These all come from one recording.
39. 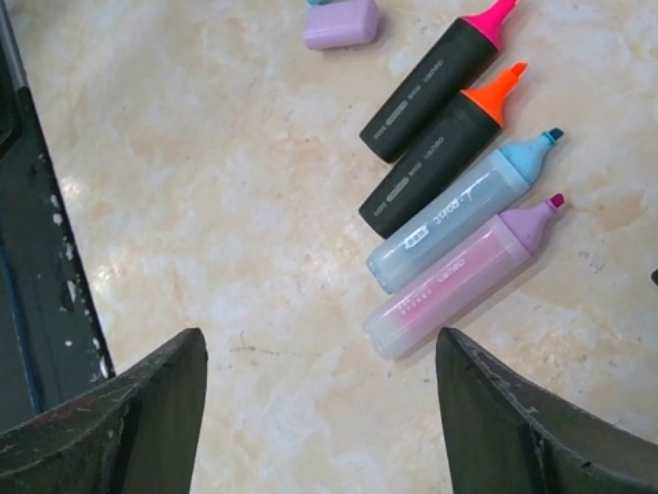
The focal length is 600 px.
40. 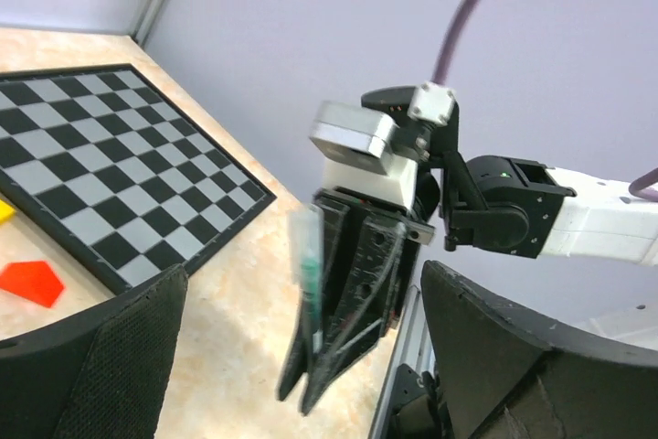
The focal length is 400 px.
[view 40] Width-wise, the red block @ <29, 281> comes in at 3.2 centimeters.
